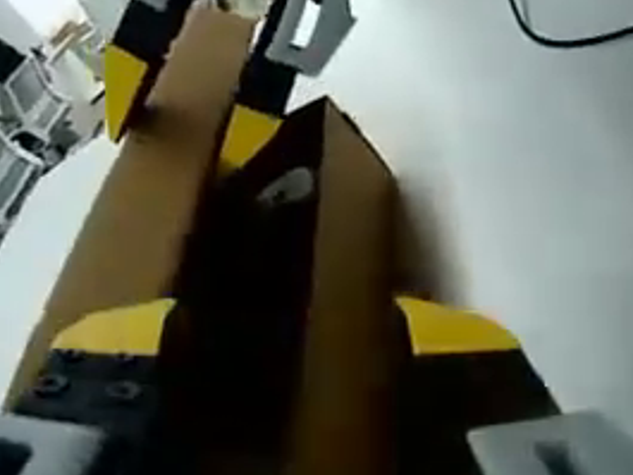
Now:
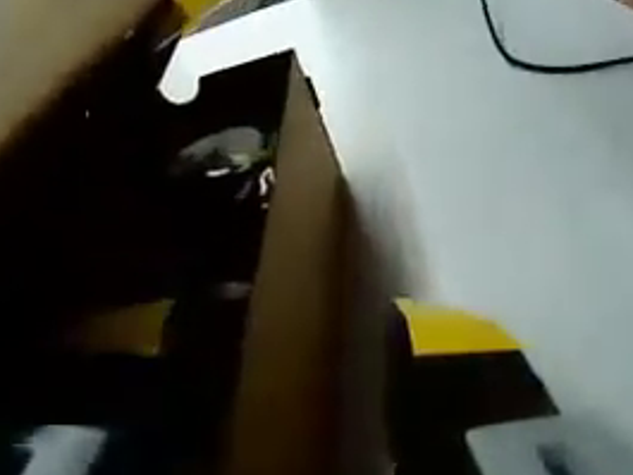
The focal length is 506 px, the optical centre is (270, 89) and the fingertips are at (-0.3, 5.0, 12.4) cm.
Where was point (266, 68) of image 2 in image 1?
[308, 115]
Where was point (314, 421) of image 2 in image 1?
[367, 404]
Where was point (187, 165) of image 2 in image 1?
[263, 207]
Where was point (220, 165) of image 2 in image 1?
[285, 202]
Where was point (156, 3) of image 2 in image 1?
[210, 157]
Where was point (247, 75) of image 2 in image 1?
[296, 121]
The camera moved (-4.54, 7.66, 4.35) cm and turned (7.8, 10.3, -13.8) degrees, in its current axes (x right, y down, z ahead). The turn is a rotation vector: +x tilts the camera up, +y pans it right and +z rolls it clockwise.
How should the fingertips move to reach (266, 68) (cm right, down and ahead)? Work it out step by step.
In image 1: (308, 115)
Lens distortion: small
Without the rotation = (308, 115) rotated by (-7.8, -10.3, 13.8) degrees = (201, 182)
Disparity in y = 182 − 68 = 114 px
Pixels from centre = 182 − 89 = 93 px
Depth = (focal length × move down − pixels from centre × move ahead) / disparity = (506 × 7.66 − 93 × 4.35) / 114 = (3875.96 − 404.55) / 114 = 3471.41 / 114 = 30.5 cm
Right of the camera = (x − centre x) × depth / focal length = (266 − 270) × 30.5 / 506 = -0.2 cm
Down from the camera = (y − centre y) × depth / focal length = (68 − 89) × 30.5 / 506 = -1.3 cm
From the fingertips = (right, down, depth) − fingertips = (-0.2, -1.3, 30.5) − (-0.3, 5.0, 12.4) = (0.1, -6.3, 18.1) cm
Would the fingertips close on that exact spot? no
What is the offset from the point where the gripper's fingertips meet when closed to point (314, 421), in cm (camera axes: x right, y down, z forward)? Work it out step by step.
In image 1: (367, 404)
Lens distortion: large, but it mostly cancels out here
Without the rotation = (367, 404) rotated by (-7.8, -10.3, 13.8) degrees = (187, 511)
Disparity in x = 187 − 314 = -127 px
Pixels from centre = 187 − 270 = -83 px
Depth = (focal length × move right − pixels from centre × move ahead) / disparity = (506 × (-4.54) − (-83) × 4.35) / (-127) = (-2297.24 − (-361.05)) / (-127) = -1936.19 / (-127) = 15.2 cm
Right of the camera ≈ 1.6 cm
Down from the camera ≈ 11.9 cm
From the fingertips = (right, down, depth) − fingertips = (1.6, 11.9, 15.2) − (-0.3, 5.0, 12.4) = (1.9, 6.9, 2.8) cm
Would the fingertips close on that exact spot? no
